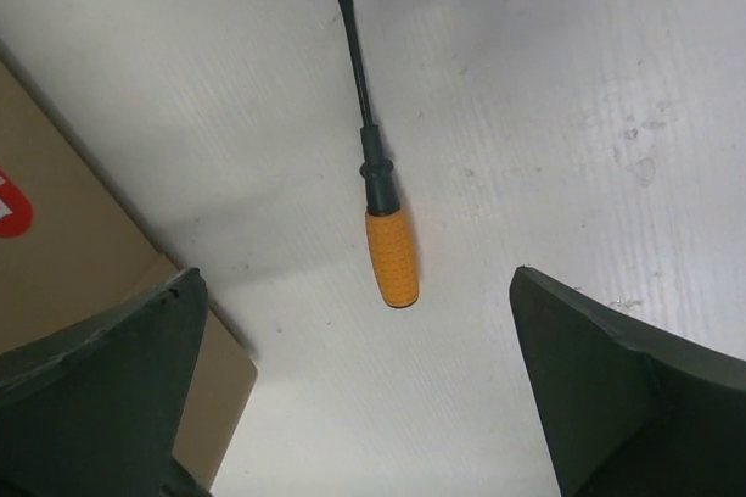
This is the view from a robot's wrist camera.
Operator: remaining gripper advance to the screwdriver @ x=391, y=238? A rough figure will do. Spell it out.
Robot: Seven centimetres
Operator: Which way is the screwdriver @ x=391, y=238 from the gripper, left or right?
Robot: Right
